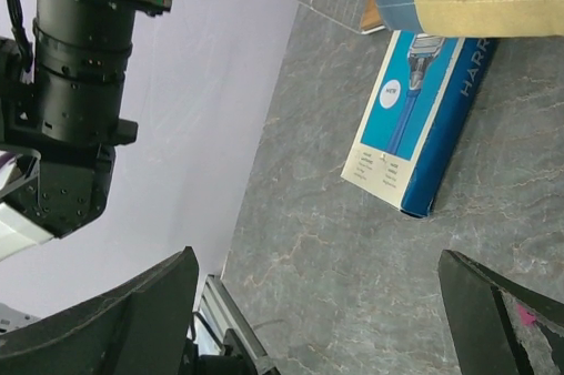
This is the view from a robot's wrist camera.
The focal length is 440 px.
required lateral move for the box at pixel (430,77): right
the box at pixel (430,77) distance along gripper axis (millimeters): 243
